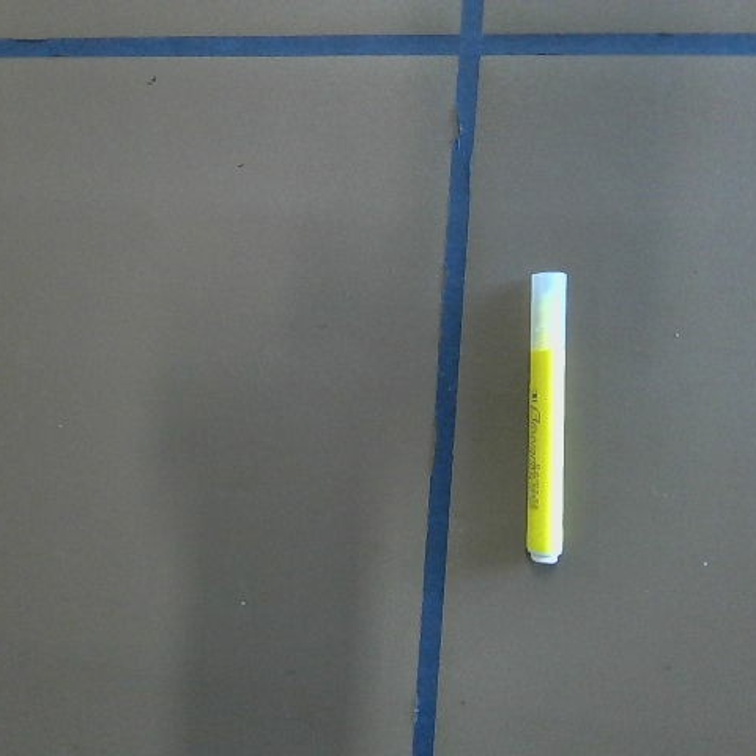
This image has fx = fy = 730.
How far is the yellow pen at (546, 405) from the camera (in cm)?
33.2
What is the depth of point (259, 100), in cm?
36.5
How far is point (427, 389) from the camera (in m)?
0.35
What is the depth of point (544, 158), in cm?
34.5
